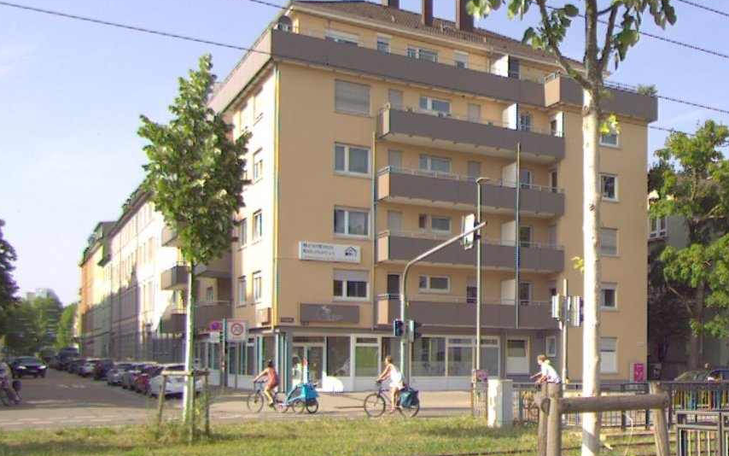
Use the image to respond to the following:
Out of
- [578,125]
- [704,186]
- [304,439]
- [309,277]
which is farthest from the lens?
[704,186]

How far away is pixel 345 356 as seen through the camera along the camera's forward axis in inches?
1532

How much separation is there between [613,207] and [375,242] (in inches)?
525

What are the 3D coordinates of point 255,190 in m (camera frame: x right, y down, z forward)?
(-4.87, -1.55, 40.76)

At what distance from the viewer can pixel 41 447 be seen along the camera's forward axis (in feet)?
43.2

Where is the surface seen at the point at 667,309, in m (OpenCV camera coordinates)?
(17.58, 4.39, 46.87)

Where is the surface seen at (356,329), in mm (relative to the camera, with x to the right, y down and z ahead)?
(-347, 4475, 39119)

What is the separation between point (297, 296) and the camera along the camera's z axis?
37867 millimetres

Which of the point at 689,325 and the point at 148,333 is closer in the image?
the point at 689,325

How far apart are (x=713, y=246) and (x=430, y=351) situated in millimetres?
15106

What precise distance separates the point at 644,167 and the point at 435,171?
42.4 ft

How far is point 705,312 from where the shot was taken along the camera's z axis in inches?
1910

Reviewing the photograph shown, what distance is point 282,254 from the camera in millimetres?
38045

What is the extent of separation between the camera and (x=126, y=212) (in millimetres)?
84046

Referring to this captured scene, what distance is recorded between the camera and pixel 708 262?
39.5 meters

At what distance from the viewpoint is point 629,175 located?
44.0 meters

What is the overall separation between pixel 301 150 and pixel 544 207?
40.7ft

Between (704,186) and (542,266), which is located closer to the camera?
(542,266)

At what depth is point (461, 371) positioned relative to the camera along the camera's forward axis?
40.7 meters

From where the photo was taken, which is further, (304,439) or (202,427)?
(202,427)

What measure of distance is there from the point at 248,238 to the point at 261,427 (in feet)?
85.5

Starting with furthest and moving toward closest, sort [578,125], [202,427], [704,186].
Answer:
[704,186] → [202,427] → [578,125]

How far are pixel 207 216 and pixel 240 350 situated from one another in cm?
2939
